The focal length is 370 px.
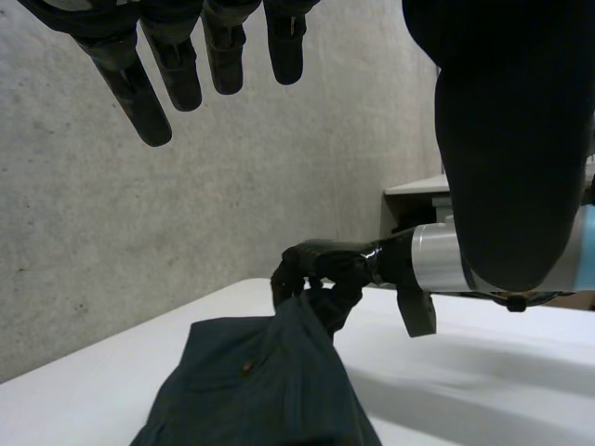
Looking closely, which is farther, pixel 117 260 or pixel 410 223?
pixel 410 223

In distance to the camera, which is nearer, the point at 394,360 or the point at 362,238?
the point at 394,360

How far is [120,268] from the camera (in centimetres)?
72.5

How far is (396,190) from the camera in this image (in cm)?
175.9

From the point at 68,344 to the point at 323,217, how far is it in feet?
2.942

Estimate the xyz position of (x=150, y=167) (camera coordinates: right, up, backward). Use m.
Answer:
(-0.317, 0.125, -0.777)

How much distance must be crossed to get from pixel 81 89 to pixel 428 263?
675 mm

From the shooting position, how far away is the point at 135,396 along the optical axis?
48.4cm

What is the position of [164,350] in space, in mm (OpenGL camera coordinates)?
(-227, -211, -614)

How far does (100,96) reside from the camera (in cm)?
69.2

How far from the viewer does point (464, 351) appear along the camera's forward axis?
501 millimetres

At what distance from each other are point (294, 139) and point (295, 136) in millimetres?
13

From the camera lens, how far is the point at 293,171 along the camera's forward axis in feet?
3.919

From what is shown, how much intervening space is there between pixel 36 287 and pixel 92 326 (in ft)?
0.408

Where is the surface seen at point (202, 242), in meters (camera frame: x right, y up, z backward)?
(-0.235, -0.041, -0.892)

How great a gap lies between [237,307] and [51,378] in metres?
0.342

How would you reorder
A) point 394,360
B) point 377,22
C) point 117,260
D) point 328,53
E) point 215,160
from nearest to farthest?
point 394,360 → point 117,260 → point 215,160 → point 328,53 → point 377,22

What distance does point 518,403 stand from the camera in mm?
385

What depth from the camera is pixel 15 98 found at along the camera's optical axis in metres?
0.583

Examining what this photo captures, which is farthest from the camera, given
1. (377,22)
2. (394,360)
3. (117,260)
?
(377,22)

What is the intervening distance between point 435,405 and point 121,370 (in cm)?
45.6

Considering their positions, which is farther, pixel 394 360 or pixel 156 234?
pixel 156 234

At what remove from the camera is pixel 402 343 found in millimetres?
544
